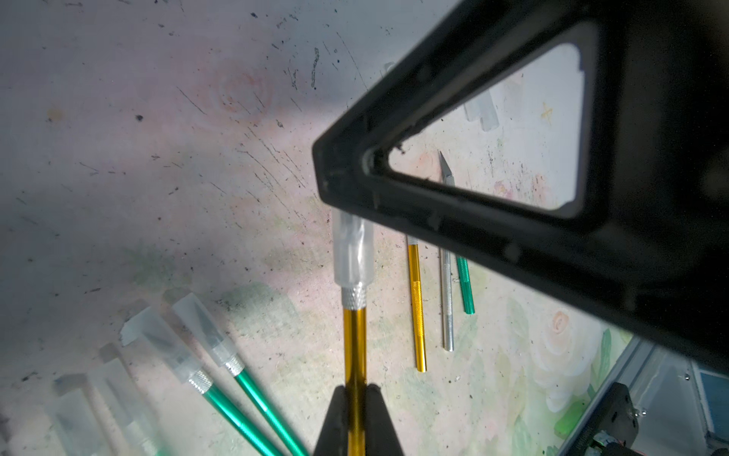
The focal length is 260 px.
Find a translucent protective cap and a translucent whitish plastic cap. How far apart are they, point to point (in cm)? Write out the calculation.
Translucent protective cap: pixel (191, 311), depth ≈ 13.7 cm
Translucent whitish plastic cap: pixel (148, 326), depth ≈ 12.9 cm
Difference across the image ≈ 1.7 cm
Depth difference = 13.7 - 12.9 = 0.8 cm
Distance = sqrt(difference across the image^2 + depth difference^2) = sqrt(1.7^2 + 0.8^2) = 1.9 cm
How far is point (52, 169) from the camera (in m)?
0.119
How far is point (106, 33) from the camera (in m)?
0.129
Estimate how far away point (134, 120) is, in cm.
13.2
